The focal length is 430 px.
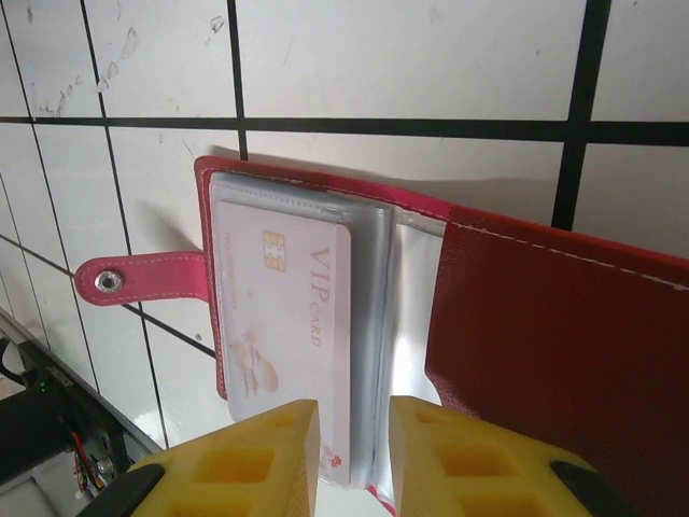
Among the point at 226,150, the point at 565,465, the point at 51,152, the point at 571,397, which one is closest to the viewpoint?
the point at 565,465

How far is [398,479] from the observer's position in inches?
3.10

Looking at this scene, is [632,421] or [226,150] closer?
[632,421]

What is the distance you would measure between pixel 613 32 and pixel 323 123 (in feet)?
0.225

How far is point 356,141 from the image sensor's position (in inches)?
4.41

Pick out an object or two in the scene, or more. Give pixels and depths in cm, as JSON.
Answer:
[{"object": "card", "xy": [281, 312], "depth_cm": 13.0}]

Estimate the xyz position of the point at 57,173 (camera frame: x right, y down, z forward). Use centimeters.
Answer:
(-17.2, -5.3, 25.3)

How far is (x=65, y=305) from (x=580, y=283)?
1.150 ft

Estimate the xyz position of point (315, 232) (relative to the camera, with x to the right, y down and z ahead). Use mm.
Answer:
(-7, -8, 112)

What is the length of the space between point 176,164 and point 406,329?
11.6cm

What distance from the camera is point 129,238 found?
215mm

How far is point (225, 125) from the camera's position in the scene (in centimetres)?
14.4

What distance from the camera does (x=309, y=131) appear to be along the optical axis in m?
0.121

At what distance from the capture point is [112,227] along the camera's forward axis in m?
0.224

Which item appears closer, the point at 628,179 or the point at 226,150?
the point at 628,179

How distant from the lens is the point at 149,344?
0.236 meters

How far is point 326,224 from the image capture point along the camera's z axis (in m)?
0.108

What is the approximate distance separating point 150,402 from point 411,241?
22.7 centimetres
